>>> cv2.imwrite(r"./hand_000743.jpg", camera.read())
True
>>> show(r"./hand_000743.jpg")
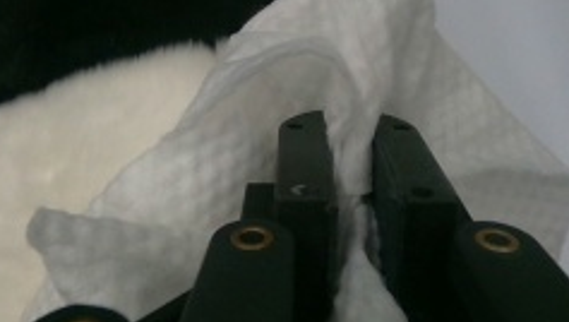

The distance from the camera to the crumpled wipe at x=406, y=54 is 10.9 centimetres.
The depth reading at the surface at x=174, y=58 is 12.4 centimetres.
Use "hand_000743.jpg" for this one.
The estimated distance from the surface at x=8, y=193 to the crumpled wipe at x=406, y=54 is 9.6 centimetres.
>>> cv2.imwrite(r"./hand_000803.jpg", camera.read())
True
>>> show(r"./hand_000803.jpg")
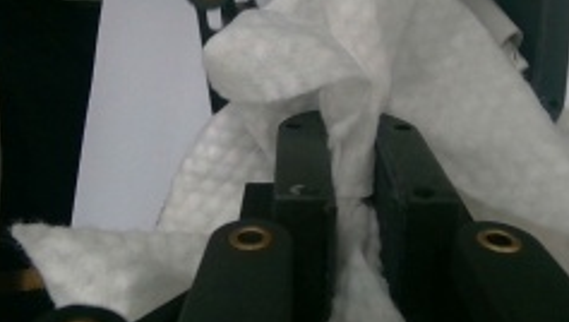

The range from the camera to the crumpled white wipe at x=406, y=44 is 10.3 centimetres.
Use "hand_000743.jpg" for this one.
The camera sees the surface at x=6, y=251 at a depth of 11.3 centimetres.
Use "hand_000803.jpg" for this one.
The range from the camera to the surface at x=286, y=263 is 6.6 centimetres.
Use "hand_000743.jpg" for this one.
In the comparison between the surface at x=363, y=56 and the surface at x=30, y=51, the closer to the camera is the surface at x=363, y=56.
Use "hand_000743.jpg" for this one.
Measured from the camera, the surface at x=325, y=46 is 9.6 centimetres away.
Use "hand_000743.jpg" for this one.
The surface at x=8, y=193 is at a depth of 12.2 centimetres.
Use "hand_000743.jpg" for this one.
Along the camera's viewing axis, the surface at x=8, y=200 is 12.2 centimetres out.
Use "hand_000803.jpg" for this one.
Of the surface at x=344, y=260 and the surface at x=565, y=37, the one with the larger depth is the surface at x=565, y=37.
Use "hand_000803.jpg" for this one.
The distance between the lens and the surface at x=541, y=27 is 11.9 centimetres.
